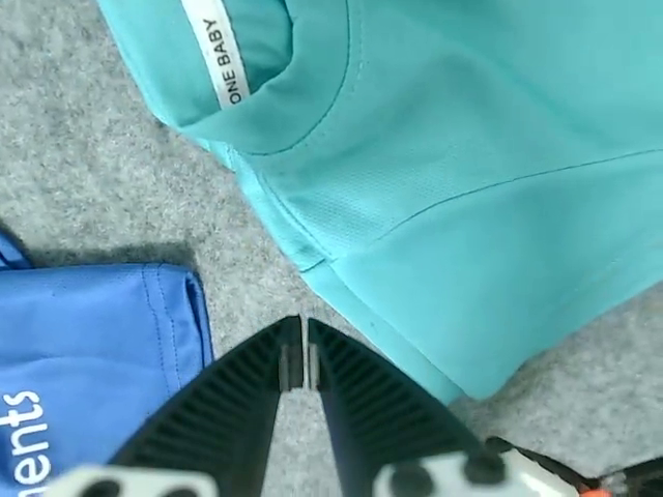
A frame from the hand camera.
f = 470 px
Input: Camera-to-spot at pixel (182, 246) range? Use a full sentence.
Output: The spot at pixel (182, 246) appears at a camera distance of 0.187m.
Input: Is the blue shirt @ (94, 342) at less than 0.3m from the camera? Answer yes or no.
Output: Yes.
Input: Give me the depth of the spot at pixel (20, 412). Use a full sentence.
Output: In camera coordinates, the spot at pixel (20, 412) has a depth of 0.208m.
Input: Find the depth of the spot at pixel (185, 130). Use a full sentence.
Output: Measured from the camera, the spot at pixel (185, 130) is 0.165m away.
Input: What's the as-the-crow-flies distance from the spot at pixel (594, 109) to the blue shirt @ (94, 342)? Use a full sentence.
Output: As the crow flies, the spot at pixel (594, 109) to the blue shirt @ (94, 342) is 0.217m.
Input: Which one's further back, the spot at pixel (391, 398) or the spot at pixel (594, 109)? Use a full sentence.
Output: Between the spot at pixel (391, 398) and the spot at pixel (594, 109), the greater distance from the camera belongs to the spot at pixel (594, 109).
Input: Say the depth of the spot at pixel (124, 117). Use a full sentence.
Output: The spot at pixel (124, 117) has a depth from the camera of 0.165m.
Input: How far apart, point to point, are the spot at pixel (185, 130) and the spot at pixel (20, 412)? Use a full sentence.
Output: The vector from the spot at pixel (185, 130) to the spot at pixel (20, 412) has a length of 0.150m.
